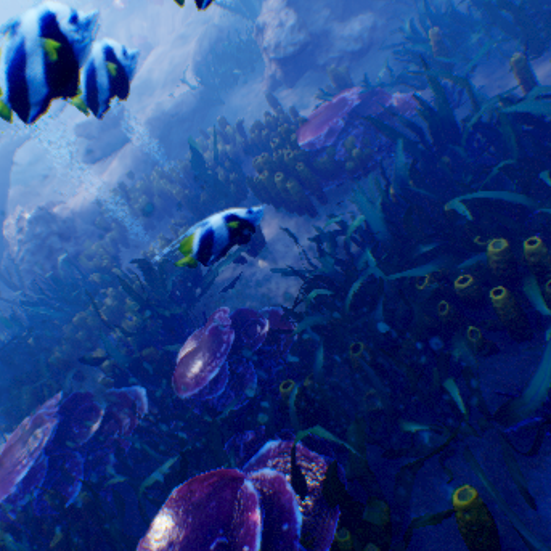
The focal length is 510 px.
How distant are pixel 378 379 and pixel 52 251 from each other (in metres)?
7.49

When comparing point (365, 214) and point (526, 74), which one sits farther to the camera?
point (526, 74)

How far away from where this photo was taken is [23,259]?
934 cm

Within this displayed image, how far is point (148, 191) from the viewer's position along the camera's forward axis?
365 inches

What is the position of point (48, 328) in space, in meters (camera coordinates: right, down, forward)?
(-3.90, 0.91, 8.42)

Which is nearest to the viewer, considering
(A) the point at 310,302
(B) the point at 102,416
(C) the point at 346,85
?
(B) the point at 102,416

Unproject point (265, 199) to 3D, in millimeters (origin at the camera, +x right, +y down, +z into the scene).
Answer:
(-174, -1085, 7462)

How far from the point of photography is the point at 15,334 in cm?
738

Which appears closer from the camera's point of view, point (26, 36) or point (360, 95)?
point (26, 36)

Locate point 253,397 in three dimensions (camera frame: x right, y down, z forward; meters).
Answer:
(-0.22, 1.10, 4.60)

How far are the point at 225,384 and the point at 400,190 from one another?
8.27 feet

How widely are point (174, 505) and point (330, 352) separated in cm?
230

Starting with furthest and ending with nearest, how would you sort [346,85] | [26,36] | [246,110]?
[246,110], [346,85], [26,36]

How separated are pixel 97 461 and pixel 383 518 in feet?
9.24

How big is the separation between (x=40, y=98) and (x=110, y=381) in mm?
4529

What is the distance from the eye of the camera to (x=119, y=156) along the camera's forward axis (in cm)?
1068

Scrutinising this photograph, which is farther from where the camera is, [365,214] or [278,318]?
[278,318]

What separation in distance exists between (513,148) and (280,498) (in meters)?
3.60

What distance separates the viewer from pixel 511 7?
6.02 meters

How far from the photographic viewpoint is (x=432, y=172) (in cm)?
546

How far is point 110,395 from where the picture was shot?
5301 mm

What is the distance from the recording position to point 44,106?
249cm

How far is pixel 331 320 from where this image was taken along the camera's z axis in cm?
469
